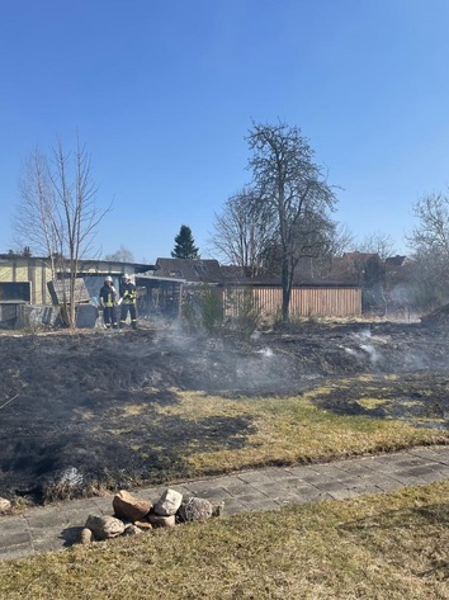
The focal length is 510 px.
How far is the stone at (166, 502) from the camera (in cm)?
445.7
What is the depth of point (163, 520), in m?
4.36
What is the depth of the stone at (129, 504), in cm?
441.4
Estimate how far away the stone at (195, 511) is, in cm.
453.1
